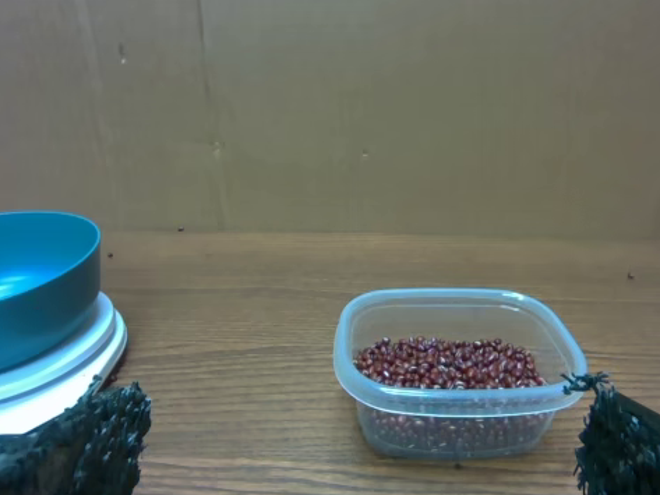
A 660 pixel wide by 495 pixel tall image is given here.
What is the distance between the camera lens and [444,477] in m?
0.284

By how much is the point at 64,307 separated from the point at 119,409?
287mm

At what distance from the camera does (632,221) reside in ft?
1.923

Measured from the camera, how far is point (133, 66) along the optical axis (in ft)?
1.839

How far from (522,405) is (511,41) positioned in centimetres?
43.2

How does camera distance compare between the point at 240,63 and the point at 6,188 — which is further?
the point at 6,188

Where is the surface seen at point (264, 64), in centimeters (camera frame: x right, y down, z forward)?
(-7.6, -21.7, 54.6)

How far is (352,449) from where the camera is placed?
0.306m

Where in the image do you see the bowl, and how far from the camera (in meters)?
(4, 282), 0.421 meters

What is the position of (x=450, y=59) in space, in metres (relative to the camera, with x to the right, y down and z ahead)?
(0.142, -0.223, 0.523)

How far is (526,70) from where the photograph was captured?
0.519 m

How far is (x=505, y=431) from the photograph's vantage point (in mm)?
269

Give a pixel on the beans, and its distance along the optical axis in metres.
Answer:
[447,363], 0.316 metres

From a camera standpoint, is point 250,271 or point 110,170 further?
point 110,170

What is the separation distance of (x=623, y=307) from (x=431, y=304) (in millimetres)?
250

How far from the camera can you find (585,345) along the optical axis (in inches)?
15.58

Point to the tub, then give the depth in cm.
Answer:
[388,325], 35.1 cm

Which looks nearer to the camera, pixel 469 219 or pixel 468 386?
pixel 468 386

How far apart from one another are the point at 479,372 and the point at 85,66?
0.562m

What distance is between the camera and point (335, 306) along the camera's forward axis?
0.465m
